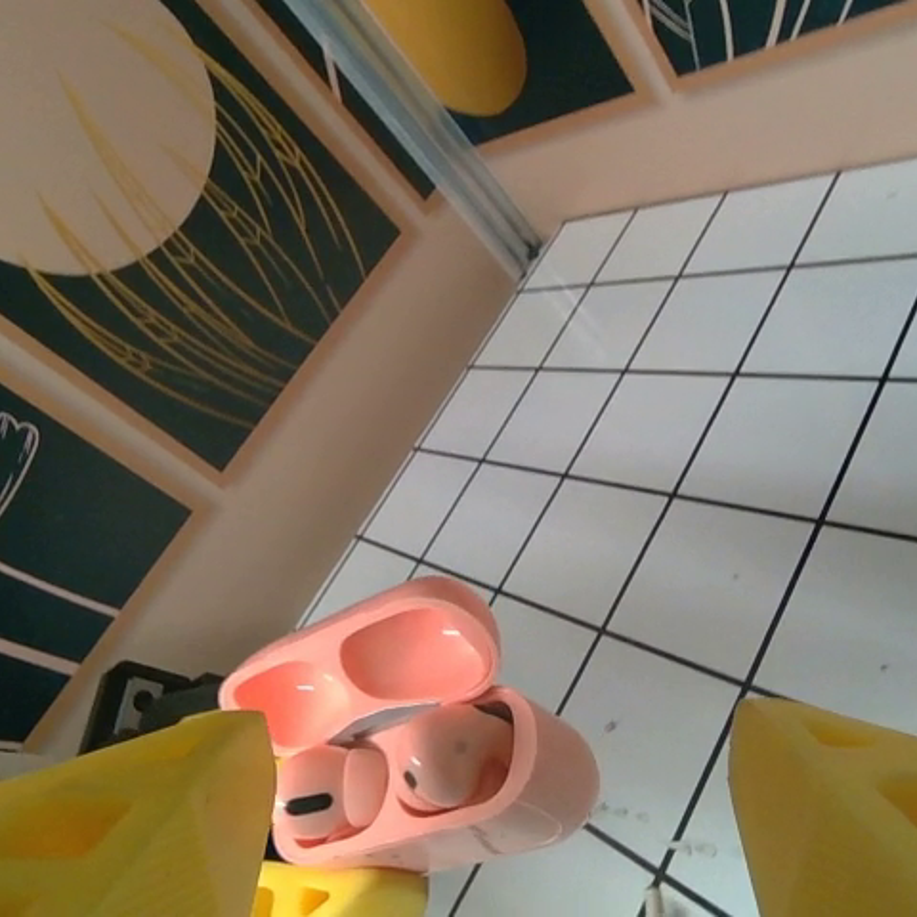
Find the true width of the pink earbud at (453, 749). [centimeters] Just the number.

1.9

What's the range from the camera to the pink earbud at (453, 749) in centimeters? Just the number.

11.7

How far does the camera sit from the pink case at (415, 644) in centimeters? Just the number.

13.0

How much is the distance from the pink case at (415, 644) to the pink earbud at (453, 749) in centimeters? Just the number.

2.0

